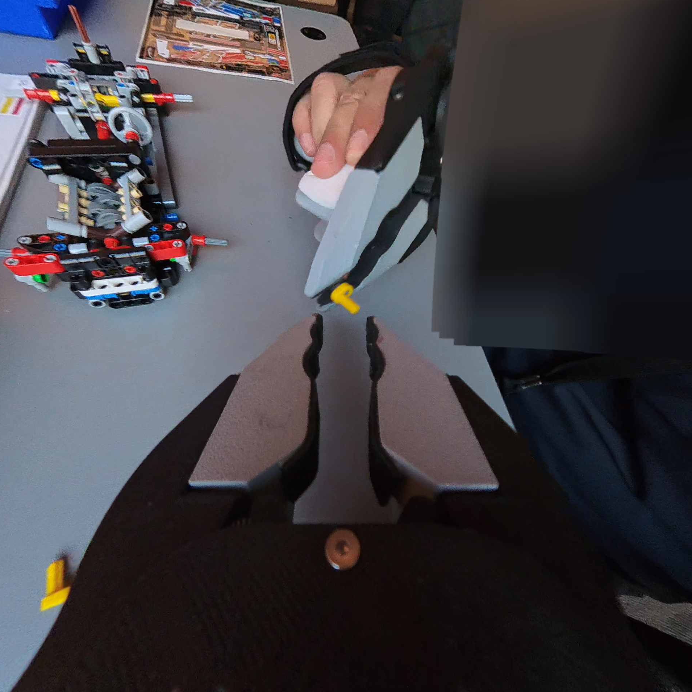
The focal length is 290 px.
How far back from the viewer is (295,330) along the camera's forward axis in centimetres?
11.8

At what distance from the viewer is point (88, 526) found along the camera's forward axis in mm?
137

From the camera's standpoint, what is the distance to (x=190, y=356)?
0.181 metres

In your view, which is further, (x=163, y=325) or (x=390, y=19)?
(x=390, y=19)

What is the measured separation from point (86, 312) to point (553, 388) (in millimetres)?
325

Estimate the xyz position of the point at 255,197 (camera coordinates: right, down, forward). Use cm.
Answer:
(-7.8, -12.7, 25.0)

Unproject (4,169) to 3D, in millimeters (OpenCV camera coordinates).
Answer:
(-244, -126, 208)

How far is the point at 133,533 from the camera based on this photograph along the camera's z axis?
0.181ft

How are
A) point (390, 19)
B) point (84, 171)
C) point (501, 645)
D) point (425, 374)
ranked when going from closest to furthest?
point (501, 645) < point (425, 374) < point (84, 171) < point (390, 19)

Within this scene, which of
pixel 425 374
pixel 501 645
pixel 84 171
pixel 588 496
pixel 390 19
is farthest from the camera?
pixel 390 19

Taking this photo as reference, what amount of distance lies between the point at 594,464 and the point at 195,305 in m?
0.297

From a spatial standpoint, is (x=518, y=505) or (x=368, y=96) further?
(x=368, y=96)

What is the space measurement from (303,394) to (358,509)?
0.357ft

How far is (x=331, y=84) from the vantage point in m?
0.169

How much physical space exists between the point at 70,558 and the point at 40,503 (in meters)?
0.030

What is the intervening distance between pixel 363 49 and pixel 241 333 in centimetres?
18.1

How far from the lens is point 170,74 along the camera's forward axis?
302mm

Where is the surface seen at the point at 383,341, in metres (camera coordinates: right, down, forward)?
(0.014, -0.002, 0.111)

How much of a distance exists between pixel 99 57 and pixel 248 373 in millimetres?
338

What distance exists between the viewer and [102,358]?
170 mm

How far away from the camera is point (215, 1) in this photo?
0.388 meters

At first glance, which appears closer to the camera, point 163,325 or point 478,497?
point 478,497

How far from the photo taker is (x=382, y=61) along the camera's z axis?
0.552ft
